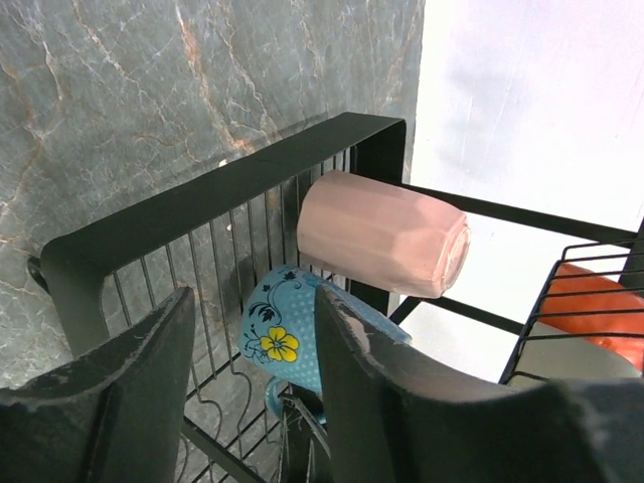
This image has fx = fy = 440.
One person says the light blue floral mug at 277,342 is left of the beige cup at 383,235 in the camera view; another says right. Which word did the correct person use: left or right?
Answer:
left
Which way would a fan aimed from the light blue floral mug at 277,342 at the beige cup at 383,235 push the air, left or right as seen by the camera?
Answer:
right
